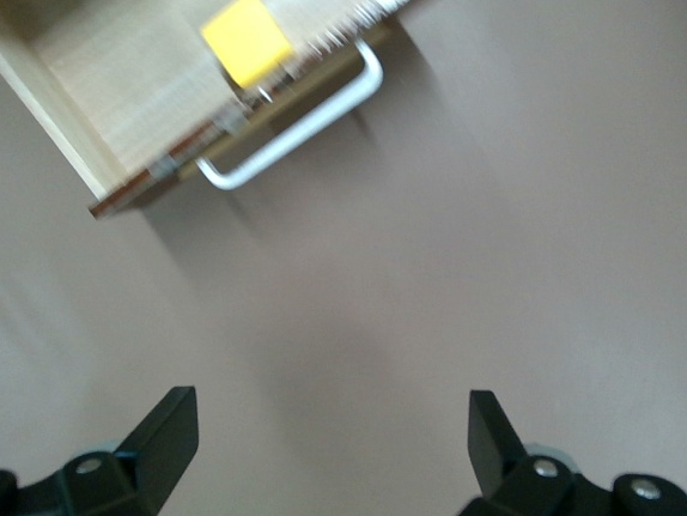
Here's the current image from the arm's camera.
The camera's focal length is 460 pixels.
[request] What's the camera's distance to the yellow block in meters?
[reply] Around 0.337 meters
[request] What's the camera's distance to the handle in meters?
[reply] Around 0.359 meters
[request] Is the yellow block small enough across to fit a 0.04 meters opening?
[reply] Nope
